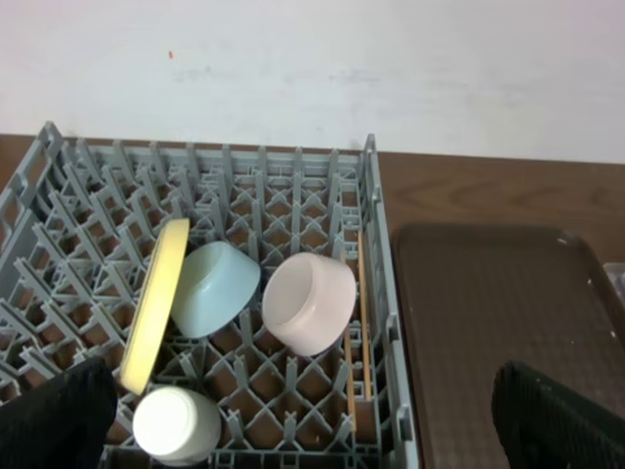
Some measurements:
[request] Which is closest to the camera between the spot at pixel (149, 327) and the spot at pixel (240, 401)?
[reply] When the spot at pixel (149, 327) and the spot at pixel (240, 401) are compared by distance to the camera, the closer is the spot at pixel (149, 327).
[request] In this image, which is closer: the spot at pixel (440, 413) or the spot at pixel (393, 194)?
[reply] When the spot at pixel (440, 413) and the spot at pixel (393, 194) are compared by distance to the camera, the closer is the spot at pixel (440, 413).
[request] What's the camera's distance to the spot at pixel (70, 397)?
[reply] The spot at pixel (70, 397) lies at roughly 7.9 cm from the camera.
[request] Say the depth of the spot at pixel (190, 297).
[reply] The spot at pixel (190, 297) lies at roughly 43.9 cm from the camera.
[request] The spot at pixel (9, 315) — depth?
[reply] The picture puts the spot at pixel (9, 315) at a depth of 50.0 cm.
